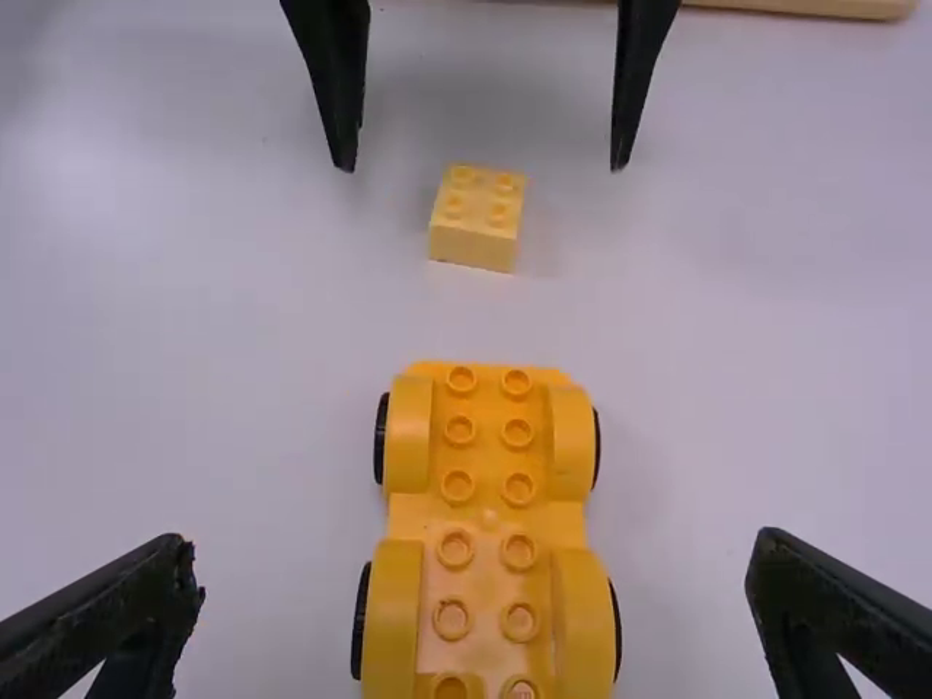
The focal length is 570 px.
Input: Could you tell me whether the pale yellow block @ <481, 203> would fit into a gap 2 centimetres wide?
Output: Nope.
